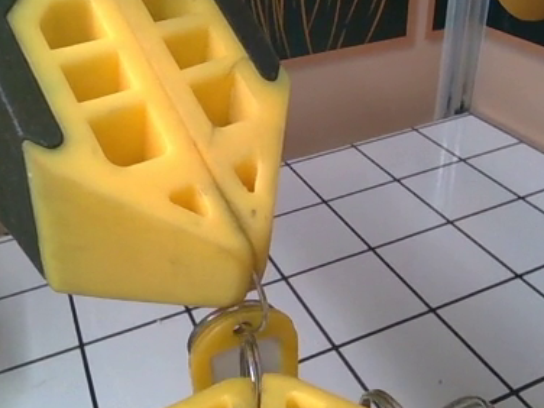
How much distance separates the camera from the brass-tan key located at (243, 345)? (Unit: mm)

Approximately 104 millimetres.

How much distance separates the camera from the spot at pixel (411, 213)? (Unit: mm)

Approximately 652 millimetres.

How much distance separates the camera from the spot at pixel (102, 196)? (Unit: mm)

Approximately 85 millimetres.

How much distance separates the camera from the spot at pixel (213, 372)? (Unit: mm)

Approximately 106 millimetres.

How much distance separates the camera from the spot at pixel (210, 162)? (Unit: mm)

Approximately 94 millimetres.

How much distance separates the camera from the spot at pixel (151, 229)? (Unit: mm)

Approximately 88 millimetres.

